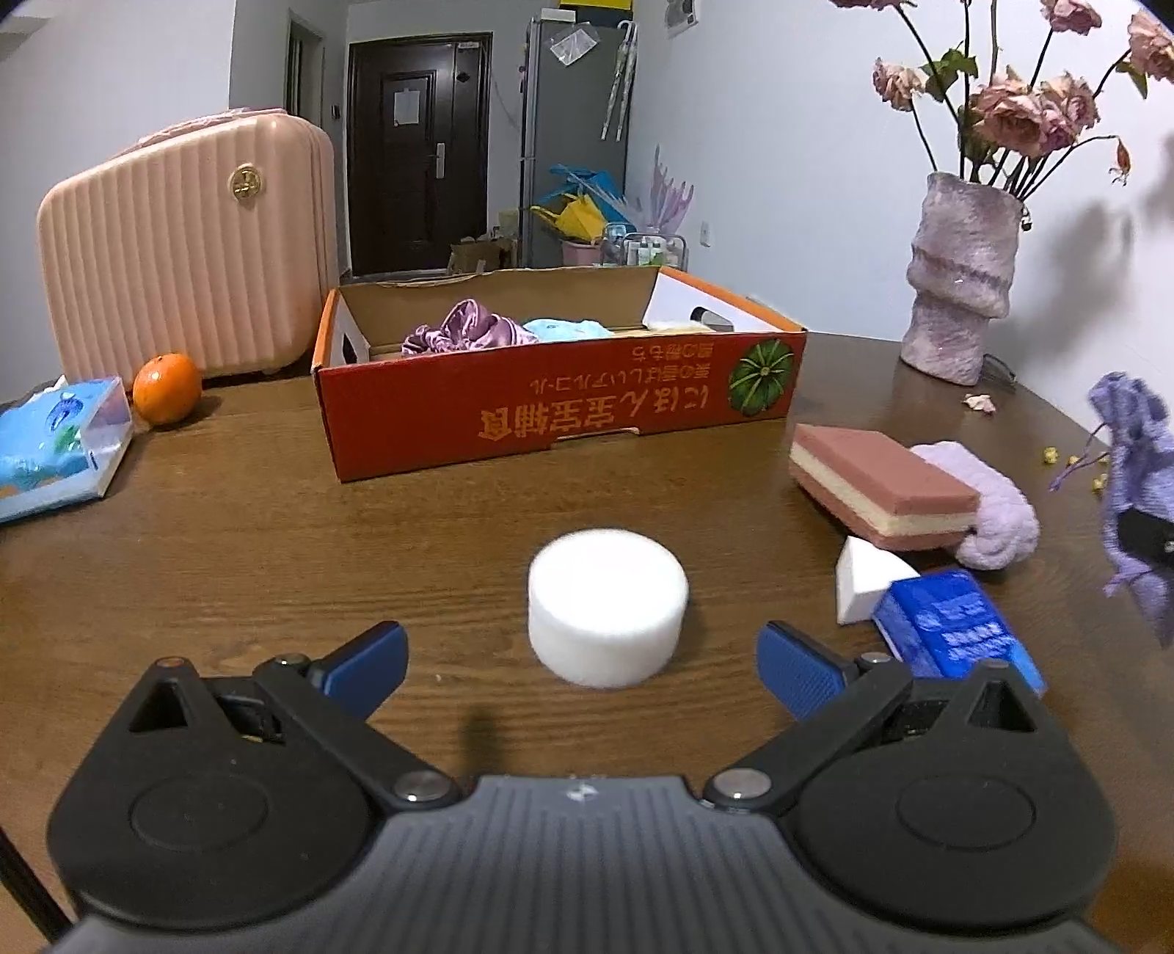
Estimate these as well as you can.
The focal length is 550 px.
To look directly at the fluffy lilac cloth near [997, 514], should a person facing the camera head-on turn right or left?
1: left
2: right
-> 1: left
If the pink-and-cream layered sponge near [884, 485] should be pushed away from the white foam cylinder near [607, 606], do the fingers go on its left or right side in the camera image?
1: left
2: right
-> 1: left
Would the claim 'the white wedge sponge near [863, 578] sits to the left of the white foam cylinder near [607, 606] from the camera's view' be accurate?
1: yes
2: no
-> 2: no
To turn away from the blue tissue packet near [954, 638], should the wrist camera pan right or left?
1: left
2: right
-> 1: left
